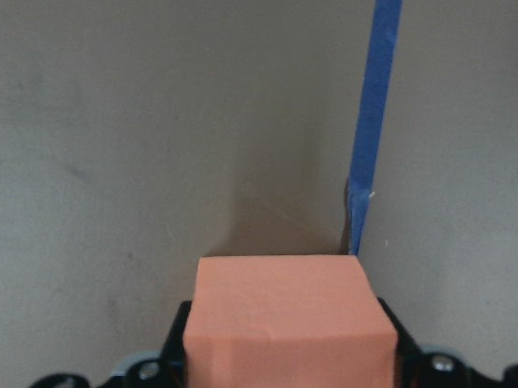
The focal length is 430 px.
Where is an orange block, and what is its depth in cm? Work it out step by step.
Location: (277, 322)
Endpoints: (187, 321), (389, 321)
Span in the image = 389 - 187 = 202 px
True span ~ 5.8 cm
Distance = focal length * true span / span in the image = 430 * 5.8 / 202 = 12.3 cm
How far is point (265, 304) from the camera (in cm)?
13.3
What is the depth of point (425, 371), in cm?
10.5
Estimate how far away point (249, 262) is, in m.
0.164
